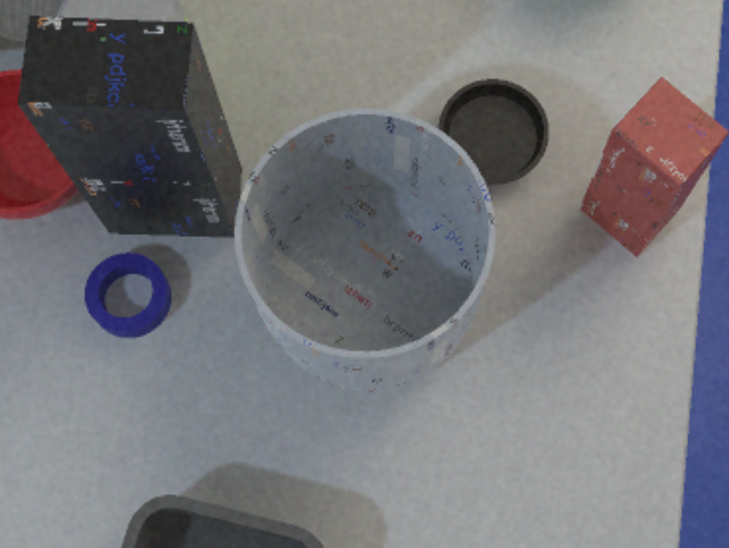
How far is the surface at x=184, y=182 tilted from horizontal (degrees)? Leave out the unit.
90
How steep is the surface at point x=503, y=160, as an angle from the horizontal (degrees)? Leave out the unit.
0
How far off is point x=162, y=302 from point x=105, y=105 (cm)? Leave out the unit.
20.5
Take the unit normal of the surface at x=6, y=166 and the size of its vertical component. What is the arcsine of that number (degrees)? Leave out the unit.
90
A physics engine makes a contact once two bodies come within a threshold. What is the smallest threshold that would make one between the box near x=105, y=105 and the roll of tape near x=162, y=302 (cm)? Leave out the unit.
1.7
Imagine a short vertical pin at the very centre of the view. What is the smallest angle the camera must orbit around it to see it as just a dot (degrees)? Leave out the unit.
15
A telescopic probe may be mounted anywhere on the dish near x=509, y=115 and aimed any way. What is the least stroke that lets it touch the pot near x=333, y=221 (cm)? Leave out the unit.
2.2
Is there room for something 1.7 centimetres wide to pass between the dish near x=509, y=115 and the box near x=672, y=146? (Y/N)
Y.
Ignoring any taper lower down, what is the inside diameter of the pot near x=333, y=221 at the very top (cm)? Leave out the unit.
13.4
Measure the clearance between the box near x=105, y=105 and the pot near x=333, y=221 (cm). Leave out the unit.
1.9
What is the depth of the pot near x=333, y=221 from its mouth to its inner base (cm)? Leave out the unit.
11.6
